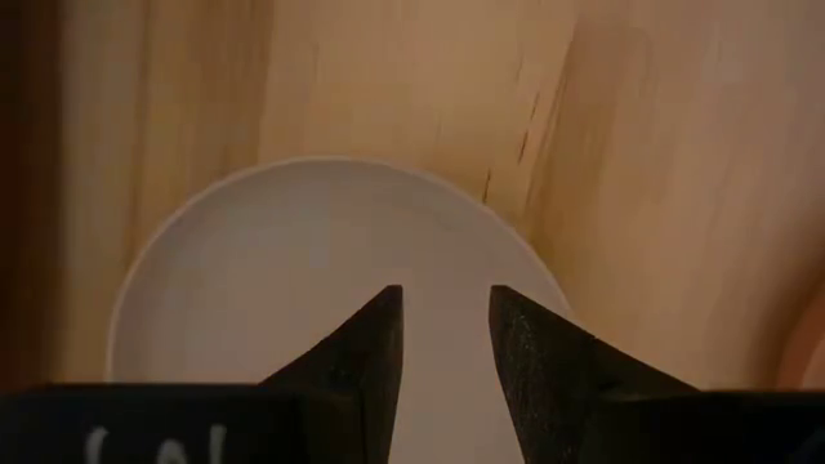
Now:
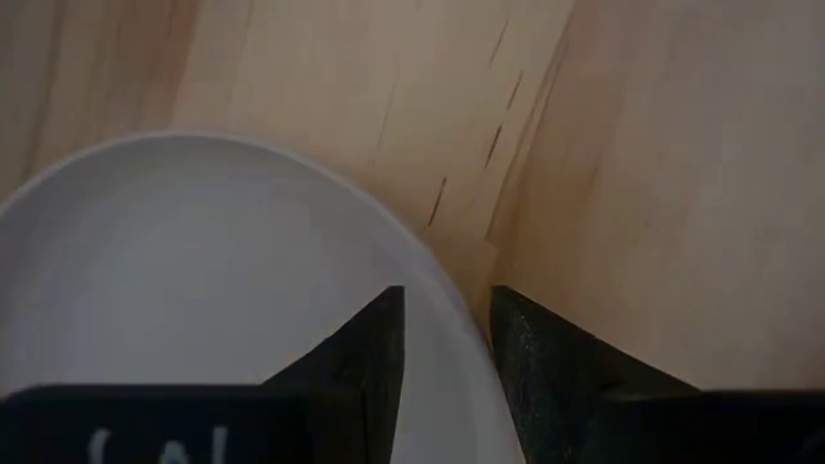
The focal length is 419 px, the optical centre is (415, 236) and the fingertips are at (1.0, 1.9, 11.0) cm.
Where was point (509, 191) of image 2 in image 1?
[538, 178]
